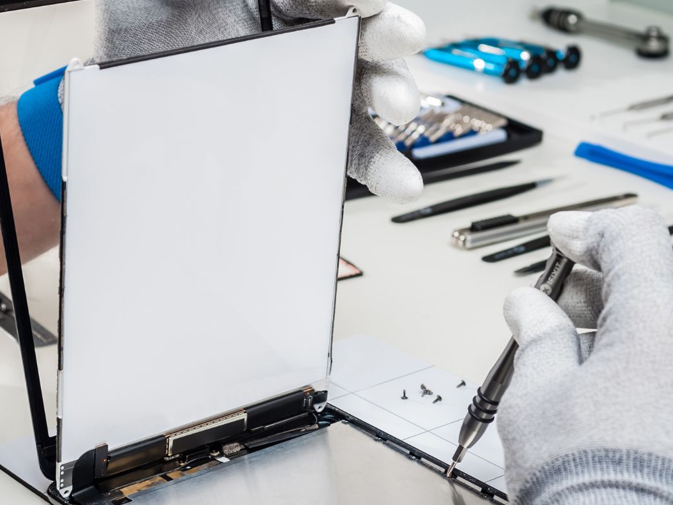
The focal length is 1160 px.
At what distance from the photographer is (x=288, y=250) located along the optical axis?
2.33 ft

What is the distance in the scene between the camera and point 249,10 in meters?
0.72

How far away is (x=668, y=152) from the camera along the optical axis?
3.98ft

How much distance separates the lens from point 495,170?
4.10 ft

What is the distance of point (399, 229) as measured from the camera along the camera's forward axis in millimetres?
1119

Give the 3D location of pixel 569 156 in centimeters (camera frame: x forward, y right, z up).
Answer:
(128, 26, 11)

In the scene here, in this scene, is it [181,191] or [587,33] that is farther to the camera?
[587,33]

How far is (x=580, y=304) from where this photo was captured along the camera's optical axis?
2.17 ft

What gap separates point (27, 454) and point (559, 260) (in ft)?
1.17

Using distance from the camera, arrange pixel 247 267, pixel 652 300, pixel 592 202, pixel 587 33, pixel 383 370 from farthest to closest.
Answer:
pixel 587 33 > pixel 592 202 > pixel 383 370 > pixel 247 267 > pixel 652 300

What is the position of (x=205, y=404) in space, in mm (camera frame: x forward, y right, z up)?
(713, -79, -93)

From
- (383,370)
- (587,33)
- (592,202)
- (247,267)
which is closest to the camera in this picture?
(247,267)

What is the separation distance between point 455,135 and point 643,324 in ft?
2.35

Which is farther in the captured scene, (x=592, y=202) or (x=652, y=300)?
(x=592, y=202)

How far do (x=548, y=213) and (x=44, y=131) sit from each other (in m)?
0.53

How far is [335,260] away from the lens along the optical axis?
2.42 ft

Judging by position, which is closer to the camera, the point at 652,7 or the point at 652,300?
the point at 652,300

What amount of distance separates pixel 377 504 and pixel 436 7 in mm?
1029

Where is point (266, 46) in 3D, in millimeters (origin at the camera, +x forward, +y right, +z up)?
(641, -38, 112)

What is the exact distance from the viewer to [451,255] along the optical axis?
1.06m

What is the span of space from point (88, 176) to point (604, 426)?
29cm

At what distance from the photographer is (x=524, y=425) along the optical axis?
57 centimetres

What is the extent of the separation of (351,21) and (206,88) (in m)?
0.10
